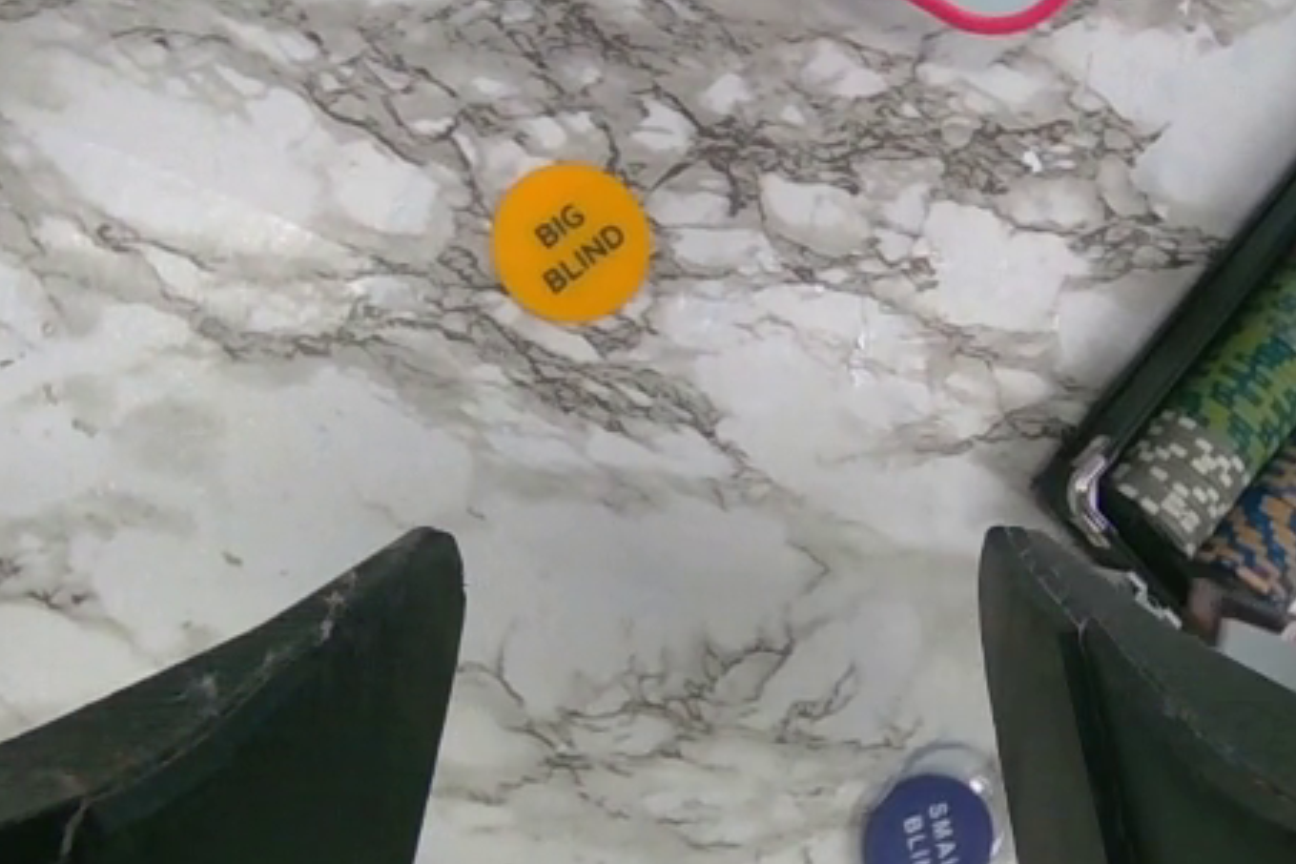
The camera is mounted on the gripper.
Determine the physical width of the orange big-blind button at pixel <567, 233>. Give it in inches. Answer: 2
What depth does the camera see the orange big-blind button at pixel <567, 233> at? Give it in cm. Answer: 38
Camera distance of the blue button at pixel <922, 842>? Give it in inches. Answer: 17
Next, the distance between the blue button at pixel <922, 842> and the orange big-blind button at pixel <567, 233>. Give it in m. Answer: 0.23
